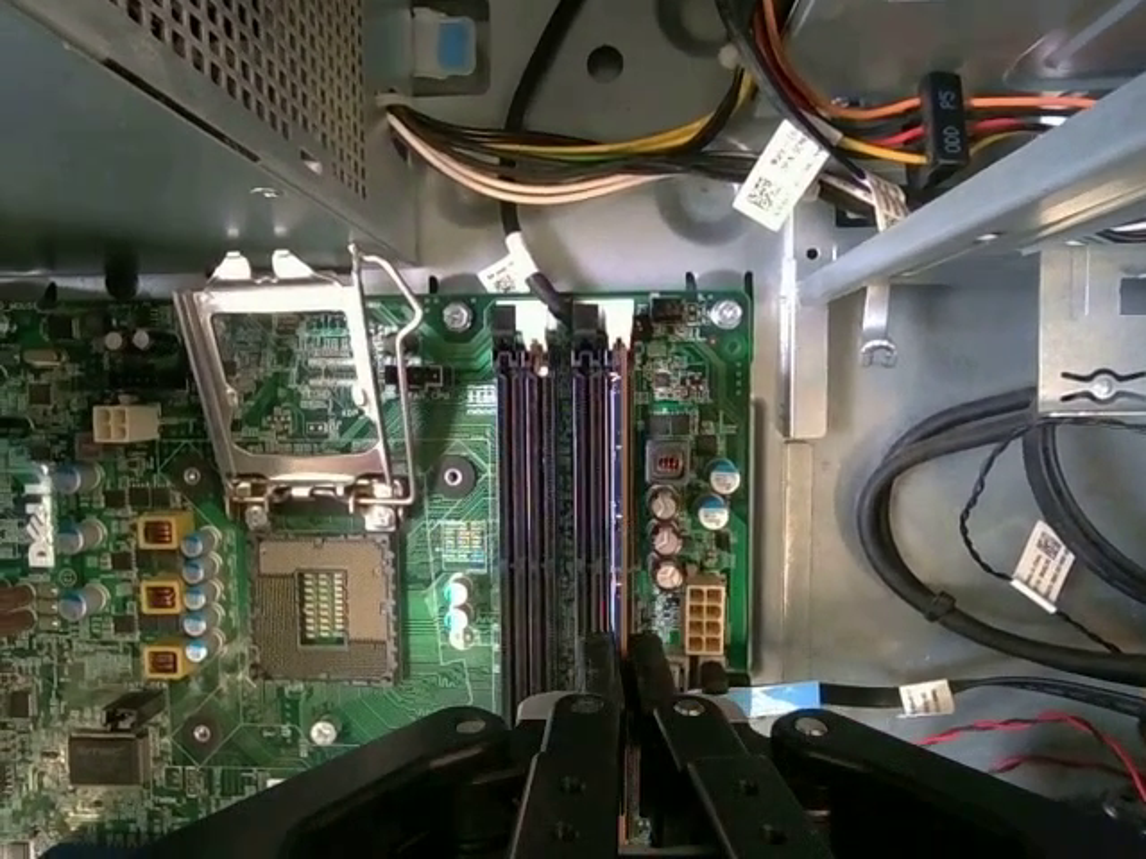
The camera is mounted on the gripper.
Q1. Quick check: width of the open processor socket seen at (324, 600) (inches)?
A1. About 1.6 in

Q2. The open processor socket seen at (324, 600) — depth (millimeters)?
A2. About 198 mm

